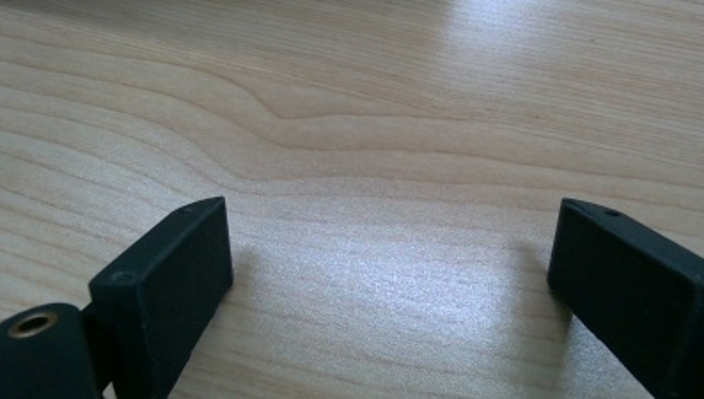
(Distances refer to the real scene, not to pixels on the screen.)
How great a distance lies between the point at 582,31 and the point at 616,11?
0.065 feet

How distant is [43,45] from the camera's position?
0.472 ft

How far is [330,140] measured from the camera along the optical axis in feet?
0.40

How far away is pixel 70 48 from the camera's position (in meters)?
0.14

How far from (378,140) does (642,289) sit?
0.08m

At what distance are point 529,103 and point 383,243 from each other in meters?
0.07

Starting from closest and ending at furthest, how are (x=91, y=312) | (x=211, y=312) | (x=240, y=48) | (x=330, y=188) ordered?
(x=91, y=312) < (x=211, y=312) < (x=330, y=188) < (x=240, y=48)

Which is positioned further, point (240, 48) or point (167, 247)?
point (240, 48)

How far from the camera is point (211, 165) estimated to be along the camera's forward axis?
11.9cm

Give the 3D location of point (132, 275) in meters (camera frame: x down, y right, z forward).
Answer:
(0.012, -0.034, 0.059)

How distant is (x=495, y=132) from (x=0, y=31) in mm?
187

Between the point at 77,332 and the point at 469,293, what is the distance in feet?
0.27

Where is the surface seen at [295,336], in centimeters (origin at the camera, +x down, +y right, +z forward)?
(3.4, -1.4, 9.6)

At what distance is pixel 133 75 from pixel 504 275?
0.14 meters

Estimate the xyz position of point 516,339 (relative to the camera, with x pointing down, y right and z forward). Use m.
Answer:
(0.035, 0.041, 0.095)

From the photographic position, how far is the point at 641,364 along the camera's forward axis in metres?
0.07

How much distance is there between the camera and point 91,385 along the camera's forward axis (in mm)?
48

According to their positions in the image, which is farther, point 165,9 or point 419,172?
point 165,9

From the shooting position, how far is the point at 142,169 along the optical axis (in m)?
0.12

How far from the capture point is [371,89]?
0.435 feet

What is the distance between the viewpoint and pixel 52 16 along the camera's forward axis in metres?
0.15

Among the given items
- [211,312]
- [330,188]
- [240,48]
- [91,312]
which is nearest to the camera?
[91,312]
